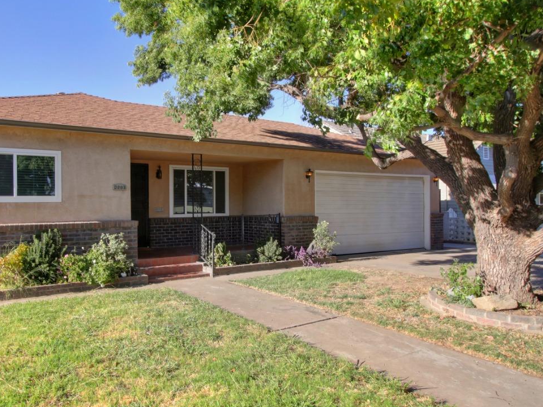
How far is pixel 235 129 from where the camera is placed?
1265cm

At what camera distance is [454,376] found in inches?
180

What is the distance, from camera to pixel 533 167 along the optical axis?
7.13 metres

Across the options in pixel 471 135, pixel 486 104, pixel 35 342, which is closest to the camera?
pixel 35 342

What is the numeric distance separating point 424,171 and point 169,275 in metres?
10.9

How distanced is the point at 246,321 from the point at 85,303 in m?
2.88

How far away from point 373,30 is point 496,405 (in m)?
4.34

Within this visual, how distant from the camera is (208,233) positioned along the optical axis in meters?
10.7

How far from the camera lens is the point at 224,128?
492 inches

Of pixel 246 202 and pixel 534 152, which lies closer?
pixel 534 152

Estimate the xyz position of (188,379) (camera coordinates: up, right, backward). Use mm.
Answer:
(-1708, -809, -3923)

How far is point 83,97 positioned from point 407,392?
11.1 metres

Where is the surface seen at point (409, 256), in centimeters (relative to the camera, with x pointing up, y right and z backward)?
(-175, 440, -1440)

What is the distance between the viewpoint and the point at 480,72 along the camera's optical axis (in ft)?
18.5

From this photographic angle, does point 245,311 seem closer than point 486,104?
No

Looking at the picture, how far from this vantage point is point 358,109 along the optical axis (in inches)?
303

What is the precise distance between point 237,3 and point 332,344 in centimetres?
547

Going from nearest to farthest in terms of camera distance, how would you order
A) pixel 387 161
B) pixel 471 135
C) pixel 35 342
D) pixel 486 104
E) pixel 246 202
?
1. pixel 35 342
2. pixel 486 104
3. pixel 471 135
4. pixel 387 161
5. pixel 246 202

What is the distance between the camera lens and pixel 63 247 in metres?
8.14

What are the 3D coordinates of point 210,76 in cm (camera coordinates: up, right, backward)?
(266, -132, -869)

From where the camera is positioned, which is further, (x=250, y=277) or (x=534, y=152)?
(x=250, y=277)

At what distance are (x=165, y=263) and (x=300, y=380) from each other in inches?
263

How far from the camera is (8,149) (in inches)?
307
